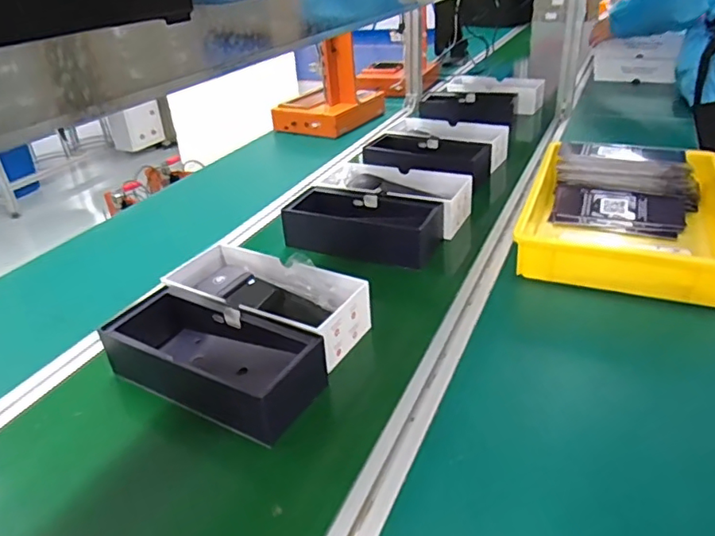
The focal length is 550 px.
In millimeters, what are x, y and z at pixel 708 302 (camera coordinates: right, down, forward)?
(450, 44, 703)

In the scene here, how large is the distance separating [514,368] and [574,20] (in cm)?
113.9

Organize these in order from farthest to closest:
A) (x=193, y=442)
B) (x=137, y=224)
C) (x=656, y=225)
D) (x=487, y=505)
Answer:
(x=137, y=224)
(x=656, y=225)
(x=193, y=442)
(x=487, y=505)

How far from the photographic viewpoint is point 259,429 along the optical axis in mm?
568

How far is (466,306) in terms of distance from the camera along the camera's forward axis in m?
0.76

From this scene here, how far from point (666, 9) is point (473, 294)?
1.12 metres

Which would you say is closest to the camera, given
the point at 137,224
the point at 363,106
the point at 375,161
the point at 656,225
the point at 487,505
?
the point at 487,505

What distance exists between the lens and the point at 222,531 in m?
0.74

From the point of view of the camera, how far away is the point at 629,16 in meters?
1.48

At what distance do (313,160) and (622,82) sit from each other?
1.07 meters

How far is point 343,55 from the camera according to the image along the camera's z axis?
1.45 meters

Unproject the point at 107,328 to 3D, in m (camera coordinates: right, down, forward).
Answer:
(-0.301, 0.073, 0.660)

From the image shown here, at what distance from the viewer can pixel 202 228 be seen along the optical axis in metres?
1.45

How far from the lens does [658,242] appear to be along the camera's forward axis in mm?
852

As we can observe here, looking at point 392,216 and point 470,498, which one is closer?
point 470,498

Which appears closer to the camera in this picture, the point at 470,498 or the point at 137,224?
the point at 470,498

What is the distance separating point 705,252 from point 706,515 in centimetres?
51.0

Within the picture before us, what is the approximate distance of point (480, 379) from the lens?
61.6 centimetres

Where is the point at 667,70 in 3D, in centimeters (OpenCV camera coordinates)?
(93.5, -59.6, 165.0)

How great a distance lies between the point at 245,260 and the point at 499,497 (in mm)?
480

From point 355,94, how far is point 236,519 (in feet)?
3.74

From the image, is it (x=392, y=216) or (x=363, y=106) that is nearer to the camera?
(x=392, y=216)

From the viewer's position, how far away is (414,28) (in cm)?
155.1
